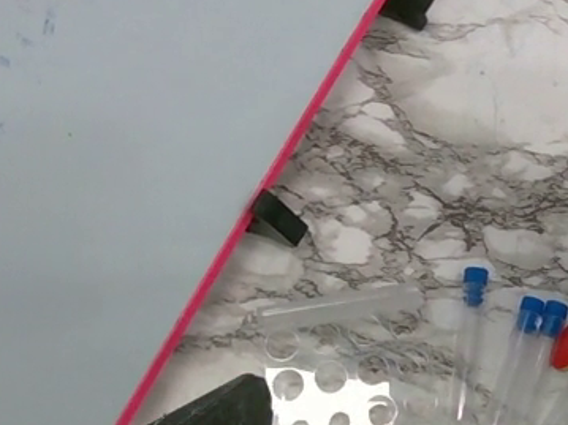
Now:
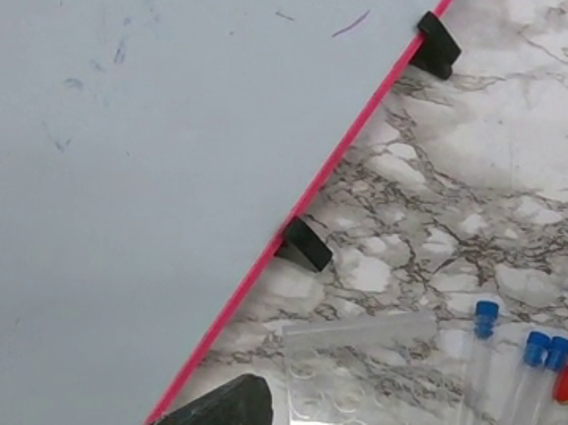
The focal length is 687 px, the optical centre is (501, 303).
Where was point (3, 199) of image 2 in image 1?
out of view
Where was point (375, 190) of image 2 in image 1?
[352, 155]
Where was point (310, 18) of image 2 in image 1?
out of view
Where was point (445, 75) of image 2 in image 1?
[419, 24]
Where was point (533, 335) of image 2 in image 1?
[527, 300]
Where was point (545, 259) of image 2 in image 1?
[536, 218]
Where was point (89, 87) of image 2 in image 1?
[17, 64]
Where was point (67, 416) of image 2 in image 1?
[34, 416]
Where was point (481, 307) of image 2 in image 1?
[470, 273]
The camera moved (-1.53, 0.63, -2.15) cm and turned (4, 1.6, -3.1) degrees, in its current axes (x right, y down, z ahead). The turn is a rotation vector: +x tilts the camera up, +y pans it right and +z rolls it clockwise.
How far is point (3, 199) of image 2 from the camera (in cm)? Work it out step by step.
Match in image 1: out of view, so can't triangulate
Estimated depth ≈ 25.6 cm
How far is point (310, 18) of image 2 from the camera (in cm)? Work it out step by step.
Match in image 1: out of view, so can't triangulate
Estimated depth ≈ 34.4 cm
